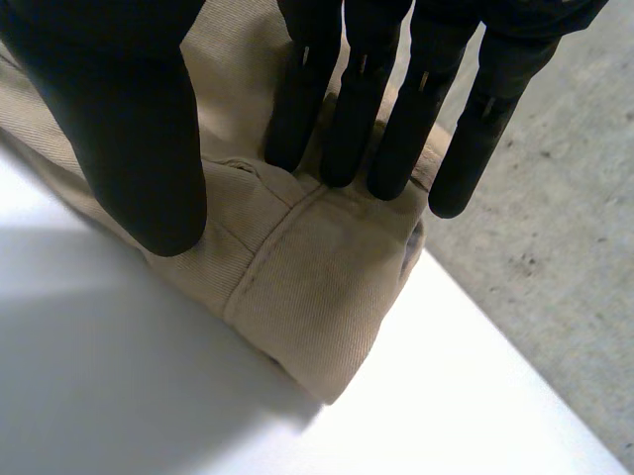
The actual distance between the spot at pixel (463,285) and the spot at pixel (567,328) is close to 11.2 cm.
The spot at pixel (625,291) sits 38.5 cm from the camera.
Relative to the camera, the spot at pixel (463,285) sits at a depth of 46.2 cm.
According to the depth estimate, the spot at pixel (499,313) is 44.0 cm from the camera.
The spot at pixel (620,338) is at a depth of 38.5 cm.
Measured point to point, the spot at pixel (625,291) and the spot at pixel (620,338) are 4.8 cm apart.
